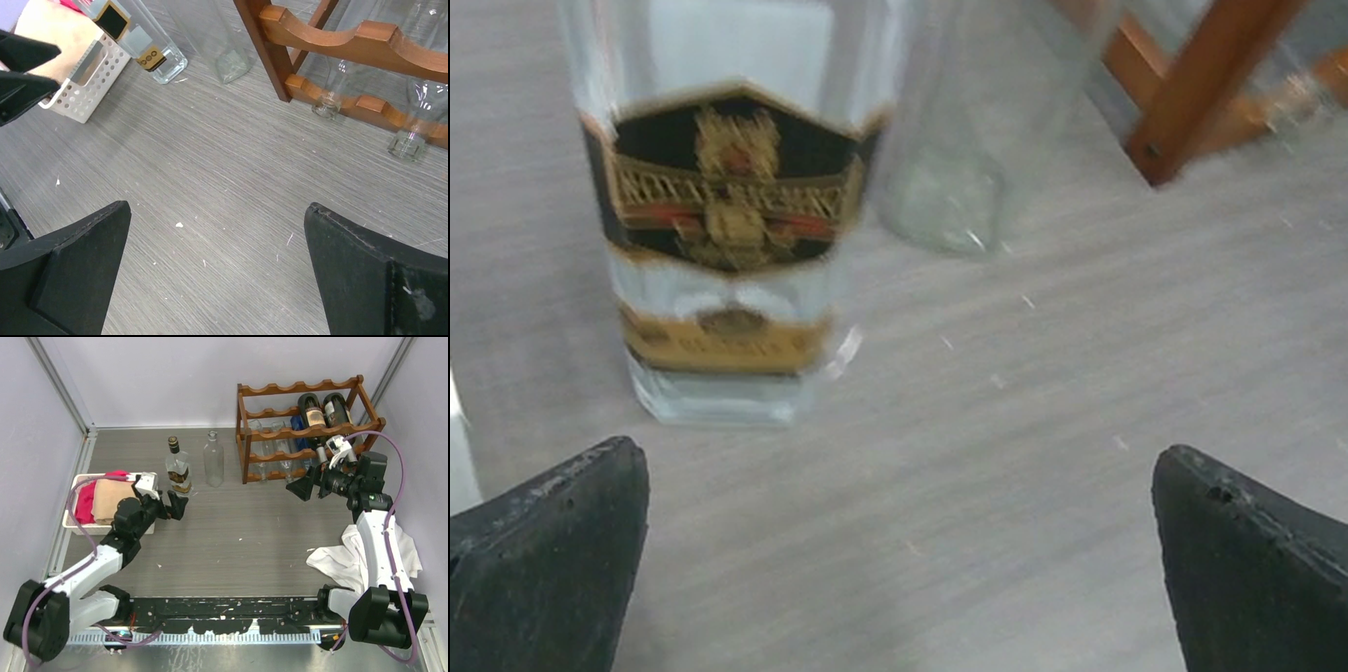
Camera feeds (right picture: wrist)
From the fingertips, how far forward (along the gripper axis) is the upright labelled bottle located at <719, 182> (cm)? 6.7cm
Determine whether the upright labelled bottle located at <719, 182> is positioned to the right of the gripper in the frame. No
